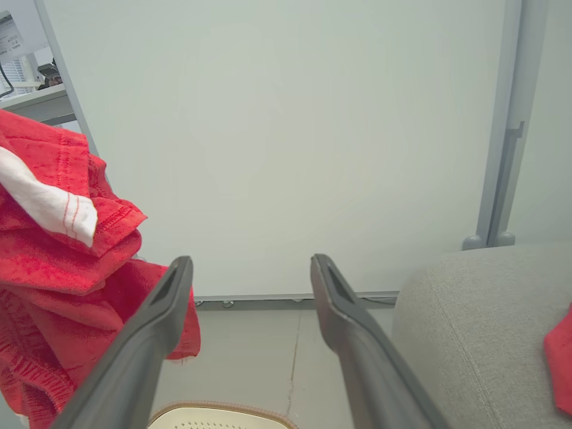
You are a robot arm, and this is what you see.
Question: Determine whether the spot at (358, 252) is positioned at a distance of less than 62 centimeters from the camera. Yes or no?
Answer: no

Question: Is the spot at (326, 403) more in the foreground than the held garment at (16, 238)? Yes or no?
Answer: no

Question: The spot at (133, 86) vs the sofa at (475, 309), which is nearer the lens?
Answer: the sofa at (475, 309)

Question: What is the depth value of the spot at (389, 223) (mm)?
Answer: 777 millimeters

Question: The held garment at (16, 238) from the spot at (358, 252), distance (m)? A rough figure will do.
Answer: 0.76 meters

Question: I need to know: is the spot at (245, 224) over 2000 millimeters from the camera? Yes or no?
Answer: no

